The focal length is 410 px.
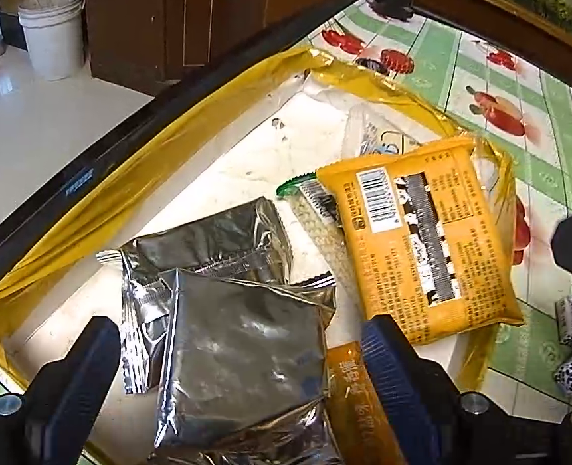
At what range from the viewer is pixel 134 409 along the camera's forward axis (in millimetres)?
156

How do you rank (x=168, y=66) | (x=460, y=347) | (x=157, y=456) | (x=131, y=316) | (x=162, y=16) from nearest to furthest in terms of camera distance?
(x=157, y=456) → (x=131, y=316) → (x=460, y=347) → (x=162, y=16) → (x=168, y=66)

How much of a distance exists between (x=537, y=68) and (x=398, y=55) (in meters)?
0.311

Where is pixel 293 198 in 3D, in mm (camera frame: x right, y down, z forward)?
(5, -20, 242)

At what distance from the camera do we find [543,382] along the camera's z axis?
0.652ft

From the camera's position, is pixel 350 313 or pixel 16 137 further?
pixel 16 137

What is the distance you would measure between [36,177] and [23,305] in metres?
1.321

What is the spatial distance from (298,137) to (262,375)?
194mm

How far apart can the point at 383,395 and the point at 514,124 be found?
403 mm

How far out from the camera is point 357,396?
162 millimetres

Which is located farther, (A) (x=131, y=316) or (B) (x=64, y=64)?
(B) (x=64, y=64)

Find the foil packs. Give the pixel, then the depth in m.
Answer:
(242, 363), 0.138 m

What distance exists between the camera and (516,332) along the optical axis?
21.9 centimetres

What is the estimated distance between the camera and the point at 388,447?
0.149 m

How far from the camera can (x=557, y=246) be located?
0.110m

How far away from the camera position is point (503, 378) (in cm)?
19.8

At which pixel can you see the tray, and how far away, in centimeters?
[102, 202], 17.7 centimeters

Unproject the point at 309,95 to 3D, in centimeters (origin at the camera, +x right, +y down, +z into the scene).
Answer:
(2.1, -11.0, 32.0)

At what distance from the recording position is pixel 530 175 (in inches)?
13.08
